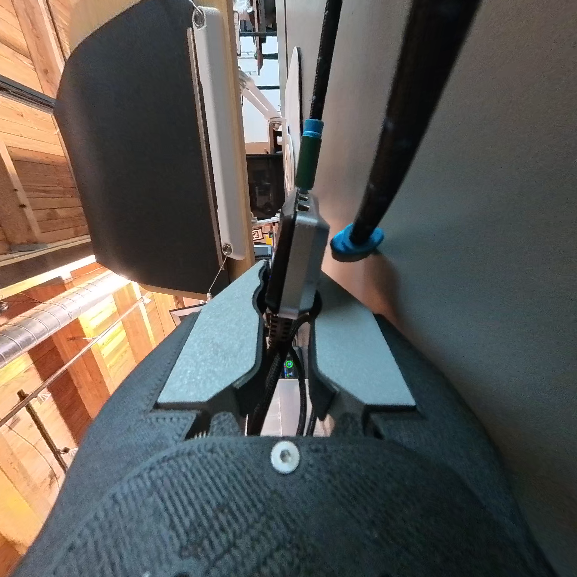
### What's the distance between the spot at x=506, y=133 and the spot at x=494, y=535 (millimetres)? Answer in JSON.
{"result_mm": 74}

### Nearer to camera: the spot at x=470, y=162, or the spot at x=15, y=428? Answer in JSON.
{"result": "spot at x=470, y=162"}

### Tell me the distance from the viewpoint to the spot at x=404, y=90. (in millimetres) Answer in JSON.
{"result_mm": 38}

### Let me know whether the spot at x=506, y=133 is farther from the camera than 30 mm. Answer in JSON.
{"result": true}

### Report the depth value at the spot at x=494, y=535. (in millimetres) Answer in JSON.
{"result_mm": 41}

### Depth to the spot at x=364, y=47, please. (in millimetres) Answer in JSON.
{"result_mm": 107}

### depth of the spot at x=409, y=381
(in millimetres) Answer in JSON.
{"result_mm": 69}

